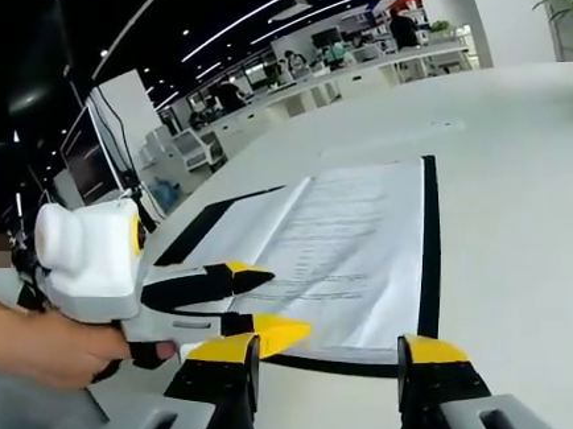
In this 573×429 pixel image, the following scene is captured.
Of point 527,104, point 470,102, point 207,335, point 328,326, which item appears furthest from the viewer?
point 470,102

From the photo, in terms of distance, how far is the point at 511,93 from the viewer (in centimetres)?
44.4

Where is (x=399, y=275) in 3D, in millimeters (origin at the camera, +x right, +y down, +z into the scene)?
(88, 48, 204)

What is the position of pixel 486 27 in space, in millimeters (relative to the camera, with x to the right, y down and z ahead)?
(1686, -1697, 1558)

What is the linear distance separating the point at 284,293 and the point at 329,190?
178 millimetres

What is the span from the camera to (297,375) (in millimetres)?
184

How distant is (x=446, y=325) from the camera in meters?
0.158

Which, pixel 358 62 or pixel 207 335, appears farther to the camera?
pixel 358 62

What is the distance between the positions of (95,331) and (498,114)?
635 millimetres

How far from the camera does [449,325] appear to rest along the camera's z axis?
157 millimetres

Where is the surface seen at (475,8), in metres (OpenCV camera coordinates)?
(1.598, -1.879, 1.530)

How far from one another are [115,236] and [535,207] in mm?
344

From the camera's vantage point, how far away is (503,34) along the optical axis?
59.56 inches

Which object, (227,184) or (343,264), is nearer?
(343,264)

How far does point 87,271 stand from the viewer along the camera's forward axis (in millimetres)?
137

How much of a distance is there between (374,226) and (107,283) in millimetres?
244

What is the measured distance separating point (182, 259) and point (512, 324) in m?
0.460

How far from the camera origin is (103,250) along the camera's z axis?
0.462 ft

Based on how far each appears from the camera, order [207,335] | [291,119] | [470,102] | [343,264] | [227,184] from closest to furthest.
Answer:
[207,335], [343,264], [470,102], [227,184], [291,119]

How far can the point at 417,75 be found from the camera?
3.612m

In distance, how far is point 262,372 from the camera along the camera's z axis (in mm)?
199

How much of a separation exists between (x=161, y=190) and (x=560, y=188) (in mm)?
4194

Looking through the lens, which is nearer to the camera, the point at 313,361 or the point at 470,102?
the point at 313,361
